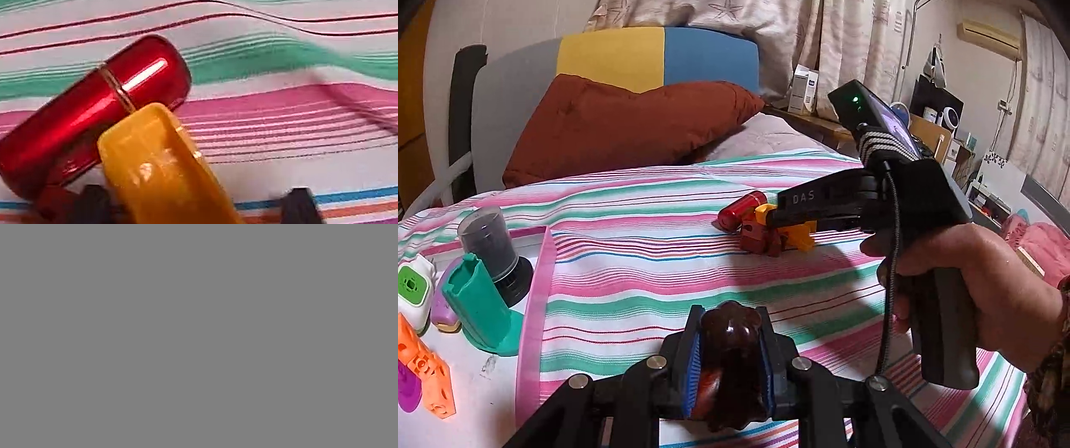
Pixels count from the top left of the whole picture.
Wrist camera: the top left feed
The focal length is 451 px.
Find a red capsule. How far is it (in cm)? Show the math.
Position in the image: (88, 117)
Edge pixels: (4, 183), (180, 55)
Size in pixels = sqrt((180 - 4)**2 + (183 - 55)**2) = 218 px
Physical size ~ 7.0 cm
Distance from the camera = focal length * physical size / size in pixels = 451 * 7.0 / 218 = 14.5 cm
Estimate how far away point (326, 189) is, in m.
0.125
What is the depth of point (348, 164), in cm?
12.8
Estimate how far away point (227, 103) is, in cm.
14.7
